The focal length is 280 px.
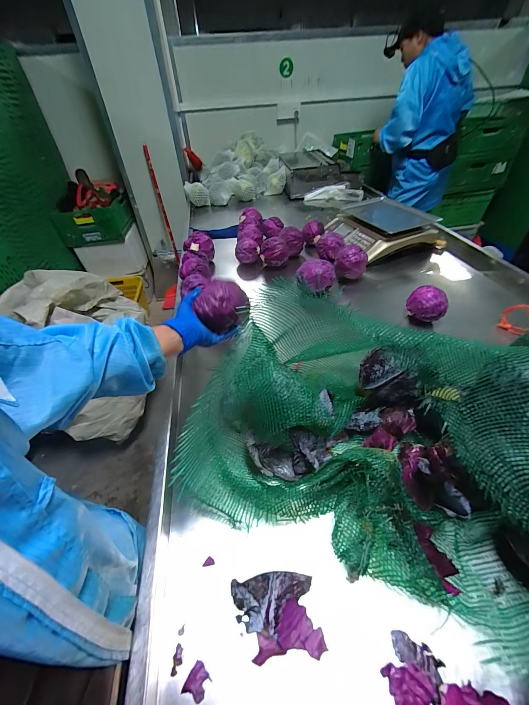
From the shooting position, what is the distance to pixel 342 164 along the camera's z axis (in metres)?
2.273

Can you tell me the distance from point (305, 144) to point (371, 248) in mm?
1646

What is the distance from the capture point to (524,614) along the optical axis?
0.354 meters

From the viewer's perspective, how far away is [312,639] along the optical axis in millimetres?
344

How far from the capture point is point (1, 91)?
155.2 centimetres

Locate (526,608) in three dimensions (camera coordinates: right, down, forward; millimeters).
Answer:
(334, 327, 360)

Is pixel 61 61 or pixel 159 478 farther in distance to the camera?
pixel 61 61

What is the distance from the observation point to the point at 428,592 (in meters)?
0.359

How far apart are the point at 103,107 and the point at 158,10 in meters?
0.626

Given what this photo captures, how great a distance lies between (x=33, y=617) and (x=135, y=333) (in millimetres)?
321

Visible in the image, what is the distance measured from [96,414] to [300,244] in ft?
3.610

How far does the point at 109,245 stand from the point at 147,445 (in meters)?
1.446

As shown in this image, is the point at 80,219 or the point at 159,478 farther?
the point at 80,219

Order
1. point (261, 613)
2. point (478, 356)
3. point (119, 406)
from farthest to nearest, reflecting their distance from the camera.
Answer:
1. point (119, 406)
2. point (478, 356)
3. point (261, 613)

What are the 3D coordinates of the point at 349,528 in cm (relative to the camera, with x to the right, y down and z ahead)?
(12.1, 25.2, 40.0)

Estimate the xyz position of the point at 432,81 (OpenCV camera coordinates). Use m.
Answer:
(0.992, -1.607, 1.720)

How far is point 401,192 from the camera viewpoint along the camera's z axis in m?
2.031

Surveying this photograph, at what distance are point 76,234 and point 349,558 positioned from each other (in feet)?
7.696

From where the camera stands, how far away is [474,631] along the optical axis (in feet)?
1.149

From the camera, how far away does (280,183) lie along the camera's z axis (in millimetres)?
1793

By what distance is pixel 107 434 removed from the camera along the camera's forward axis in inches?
49.21

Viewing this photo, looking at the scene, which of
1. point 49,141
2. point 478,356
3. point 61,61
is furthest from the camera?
point 49,141

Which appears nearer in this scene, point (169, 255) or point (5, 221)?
point (5, 221)
